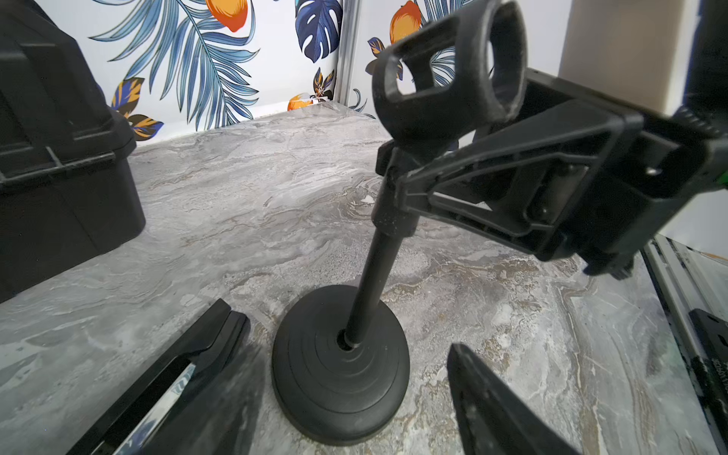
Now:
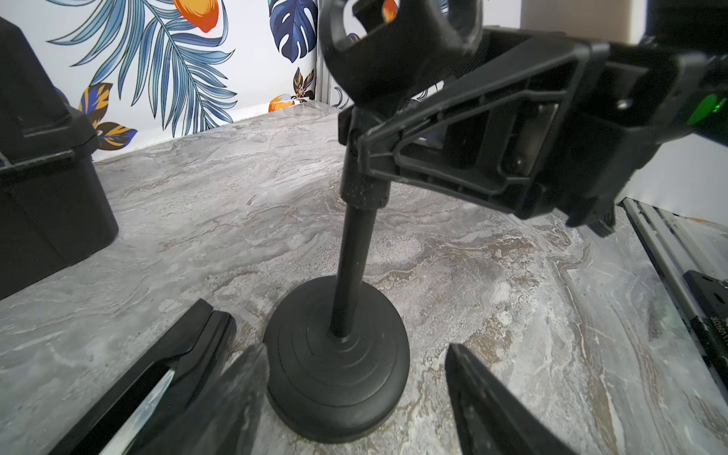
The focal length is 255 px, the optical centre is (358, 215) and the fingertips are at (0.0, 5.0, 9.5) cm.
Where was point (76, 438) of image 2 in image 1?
[112, 417]
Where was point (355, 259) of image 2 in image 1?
[377, 278]
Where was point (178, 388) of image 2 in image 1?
[198, 382]
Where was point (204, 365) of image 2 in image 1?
[222, 362]
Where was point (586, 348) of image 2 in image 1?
[582, 378]
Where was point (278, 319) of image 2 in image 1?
[289, 322]
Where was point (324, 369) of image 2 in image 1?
[329, 375]
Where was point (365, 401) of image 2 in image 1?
[365, 410]
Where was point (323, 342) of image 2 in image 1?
[330, 349]
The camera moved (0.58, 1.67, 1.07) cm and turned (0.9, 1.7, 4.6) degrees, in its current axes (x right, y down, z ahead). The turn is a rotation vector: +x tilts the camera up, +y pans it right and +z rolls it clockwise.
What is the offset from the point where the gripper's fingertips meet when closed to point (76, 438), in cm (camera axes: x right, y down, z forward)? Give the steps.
In image 1: (112, 417)
Lens distortion: small
With the camera's turn undone = (112, 417) rotated by (-0.9, -1.7, -4.6) degrees = (112, 450)
Shift in x = 112 - 76 = 36 px
Pixels from centre = 112 - 358 = -246 px
Depth = (focal length * move right - pixels from centre * move ahead) / shift = (255 * 0.58 - (-246) * 1.07) / 36 = (147.9 - (-263.22)) / 36 = 411.12 / 36 = 11.4 cm
Right of the camera ≈ -12.6 cm
Down from the camera ≈ 9.4 cm
Offset = (right, down, depth) - fingertips = (-12.6, 9.4, 11.4) - (0.0, 5.0, 9.5) = (-12.6, 4.4, 1.9) cm
If I closed now, would that point be between the fingertips? no
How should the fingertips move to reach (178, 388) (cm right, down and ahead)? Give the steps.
In image 1: (198, 382)
Lens distortion: small
With the camera's turn undone = (198, 382) rotated by (-0.9, -1.7, -4.6) degrees = (200, 404)
Shift in x = 200 - 178 = 22 px
Pixels from centre = 200 - 358 = -158 px
Depth = (focal length * move right - pixels from centre * move ahead) / shift = (255 * 0.58 - (-158) * 1.07) / 22 = (147.9 - (-169.06)) / 22 = 316.96 / 22 = 14.4 cm
Right of the camera ≈ -10.2 cm
Down from the camera ≈ 9.2 cm
Offset = (right, down, depth) - fingertips = (-10.2, 9.2, 14.4) - (0.0, 5.0, 9.5) = (-10.2, 4.2, 4.9) cm
If I closed now, would that point be between the fingertips? no
